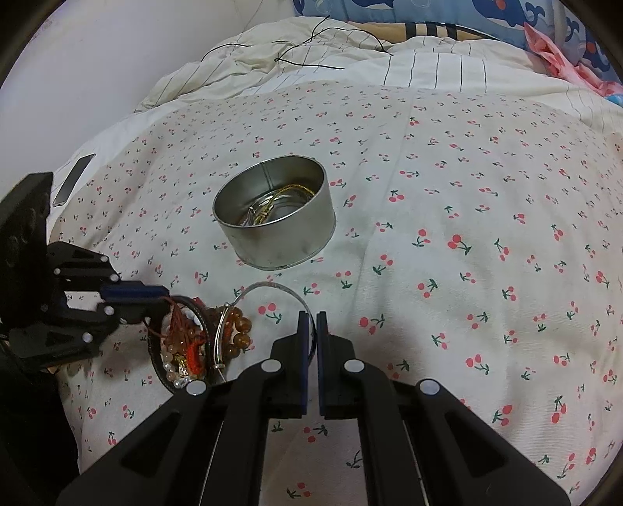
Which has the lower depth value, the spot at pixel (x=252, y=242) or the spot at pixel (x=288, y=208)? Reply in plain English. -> Looks like the spot at pixel (x=252, y=242).
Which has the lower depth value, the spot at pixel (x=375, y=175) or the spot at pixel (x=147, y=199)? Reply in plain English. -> Looks like the spot at pixel (x=375, y=175).
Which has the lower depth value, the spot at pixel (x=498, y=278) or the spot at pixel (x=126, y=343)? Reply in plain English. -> Looks like the spot at pixel (x=498, y=278).
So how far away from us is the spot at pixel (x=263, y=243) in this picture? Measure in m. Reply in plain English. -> Roughly 0.170 m.
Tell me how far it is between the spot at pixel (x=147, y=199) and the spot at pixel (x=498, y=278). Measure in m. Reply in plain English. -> Around 0.484 m, point to point.
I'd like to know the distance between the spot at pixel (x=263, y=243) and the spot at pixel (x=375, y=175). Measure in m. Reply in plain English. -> Just about 0.125 m.
